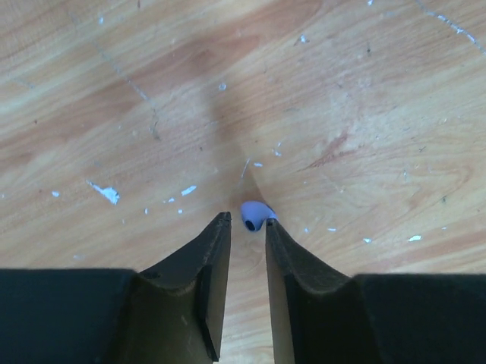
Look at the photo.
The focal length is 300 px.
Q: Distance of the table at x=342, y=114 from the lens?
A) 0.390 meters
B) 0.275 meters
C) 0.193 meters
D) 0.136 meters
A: D
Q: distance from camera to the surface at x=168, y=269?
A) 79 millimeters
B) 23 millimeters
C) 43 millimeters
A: A
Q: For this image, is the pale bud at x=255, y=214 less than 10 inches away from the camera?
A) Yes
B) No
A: A
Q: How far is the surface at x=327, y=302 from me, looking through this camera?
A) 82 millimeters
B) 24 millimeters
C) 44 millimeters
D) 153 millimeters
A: C
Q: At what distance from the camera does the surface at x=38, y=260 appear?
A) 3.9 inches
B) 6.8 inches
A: B
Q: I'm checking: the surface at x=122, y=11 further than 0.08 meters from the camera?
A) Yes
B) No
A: A
